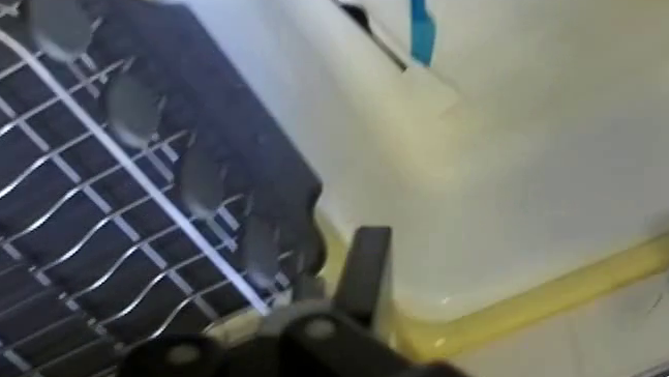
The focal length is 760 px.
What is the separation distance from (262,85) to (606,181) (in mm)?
323

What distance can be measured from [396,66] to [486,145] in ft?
0.414

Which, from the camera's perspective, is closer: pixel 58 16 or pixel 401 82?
pixel 58 16

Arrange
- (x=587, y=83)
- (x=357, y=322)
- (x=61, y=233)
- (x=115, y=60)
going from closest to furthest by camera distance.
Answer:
1. (x=357, y=322)
2. (x=115, y=60)
3. (x=61, y=233)
4. (x=587, y=83)

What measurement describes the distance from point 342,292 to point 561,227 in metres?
0.581

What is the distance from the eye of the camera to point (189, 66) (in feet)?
1.812

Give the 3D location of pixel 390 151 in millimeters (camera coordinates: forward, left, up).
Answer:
(771, -57, 37)

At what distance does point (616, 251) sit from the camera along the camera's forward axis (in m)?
0.656

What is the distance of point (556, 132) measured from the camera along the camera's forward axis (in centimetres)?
74.3

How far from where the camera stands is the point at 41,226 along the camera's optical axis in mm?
604

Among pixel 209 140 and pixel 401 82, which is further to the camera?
pixel 401 82

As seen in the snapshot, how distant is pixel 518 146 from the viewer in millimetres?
760

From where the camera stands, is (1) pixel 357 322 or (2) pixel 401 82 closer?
(1) pixel 357 322

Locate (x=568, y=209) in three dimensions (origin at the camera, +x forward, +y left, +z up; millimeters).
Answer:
(680, -216, -20)

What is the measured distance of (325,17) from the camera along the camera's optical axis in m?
0.718

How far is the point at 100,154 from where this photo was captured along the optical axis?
0.565 meters

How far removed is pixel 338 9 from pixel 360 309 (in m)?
0.615

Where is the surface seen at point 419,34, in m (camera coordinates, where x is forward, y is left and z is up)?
(0.721, -0.081, 0.147)

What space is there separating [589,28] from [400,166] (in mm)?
232

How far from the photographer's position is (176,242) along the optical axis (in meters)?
0.602

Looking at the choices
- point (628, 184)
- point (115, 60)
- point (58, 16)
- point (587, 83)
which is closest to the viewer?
point (58, 16)

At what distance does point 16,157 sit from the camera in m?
0.572

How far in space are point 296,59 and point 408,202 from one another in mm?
185
